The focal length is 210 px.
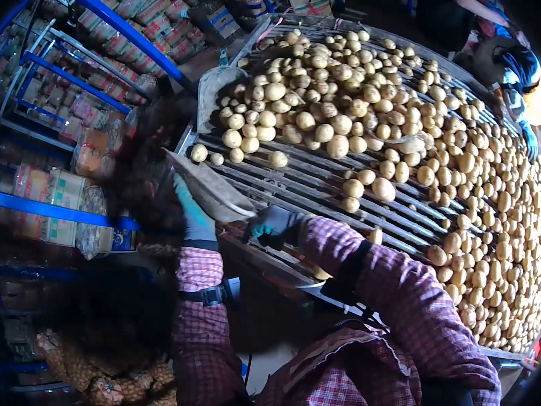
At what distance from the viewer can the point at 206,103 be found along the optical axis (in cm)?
62.2

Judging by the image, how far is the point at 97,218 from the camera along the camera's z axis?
784 mm

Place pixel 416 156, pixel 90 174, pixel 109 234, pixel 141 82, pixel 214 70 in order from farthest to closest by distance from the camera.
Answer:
pixel 141 82
pixel 90 174
pixel 109 234
pixel 214 70
pixel 416 156

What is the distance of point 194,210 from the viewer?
1.266 feet

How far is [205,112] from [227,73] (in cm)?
16.2

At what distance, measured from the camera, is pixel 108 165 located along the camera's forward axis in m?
1.36

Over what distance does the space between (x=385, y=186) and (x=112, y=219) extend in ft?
3.83

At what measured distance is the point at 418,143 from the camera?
16.78 inches

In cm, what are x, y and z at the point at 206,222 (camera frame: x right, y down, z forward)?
(-12.7, 3.8, 40.0)

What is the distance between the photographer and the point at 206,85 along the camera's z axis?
61.0 cm

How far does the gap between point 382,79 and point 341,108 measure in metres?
0.20

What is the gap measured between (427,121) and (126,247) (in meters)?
1.42

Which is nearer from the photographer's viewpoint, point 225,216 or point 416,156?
point 225,216

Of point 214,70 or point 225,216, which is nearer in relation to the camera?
point 225,216

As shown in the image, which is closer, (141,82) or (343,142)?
(343,142)

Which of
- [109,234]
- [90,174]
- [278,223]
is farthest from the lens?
[90,174]

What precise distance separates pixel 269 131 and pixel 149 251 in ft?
3.95

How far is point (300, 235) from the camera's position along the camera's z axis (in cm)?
38.1

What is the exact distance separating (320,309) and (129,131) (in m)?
2.08

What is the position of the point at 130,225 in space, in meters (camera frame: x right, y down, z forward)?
(-0.766, 0.118, 0.949)

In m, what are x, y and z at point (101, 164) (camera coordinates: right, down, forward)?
(-1.405, -0.341, 1.296)

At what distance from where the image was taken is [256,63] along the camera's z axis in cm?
65.9

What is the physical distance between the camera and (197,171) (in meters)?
0.52
